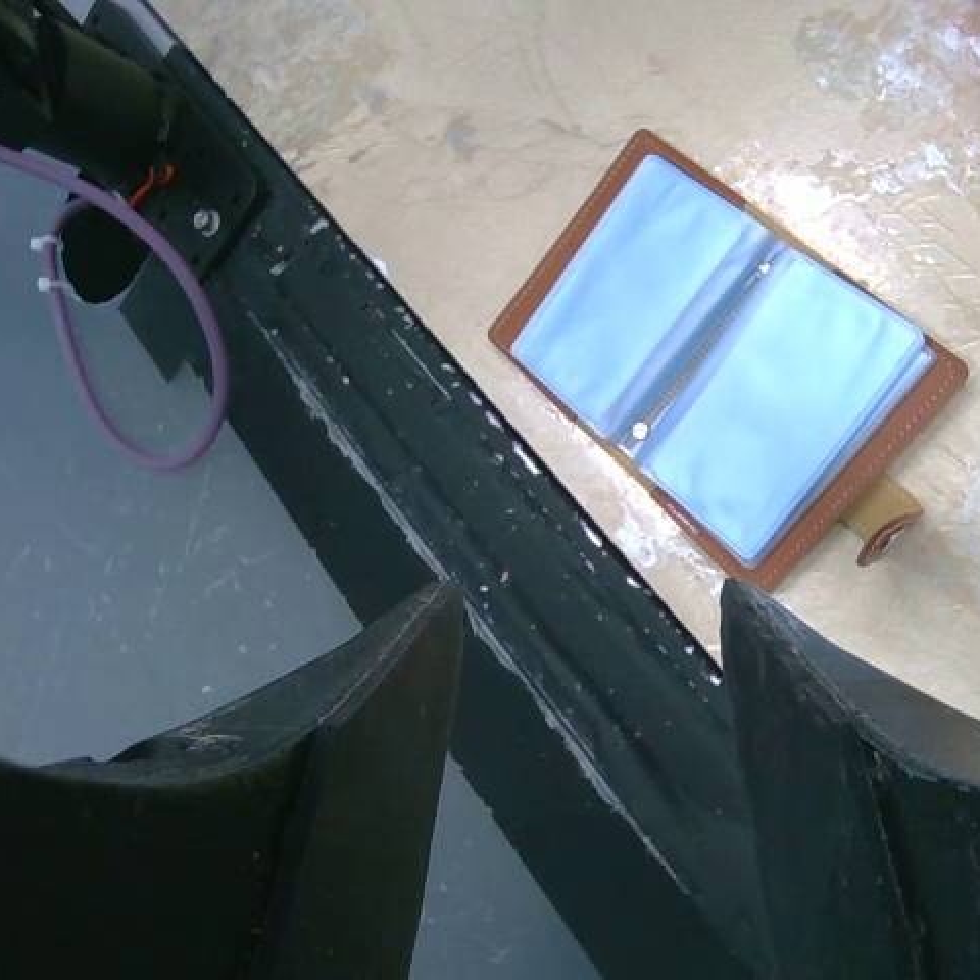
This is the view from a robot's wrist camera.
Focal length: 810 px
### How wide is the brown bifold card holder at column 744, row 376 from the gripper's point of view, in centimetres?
10

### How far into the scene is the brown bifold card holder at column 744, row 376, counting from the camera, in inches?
11

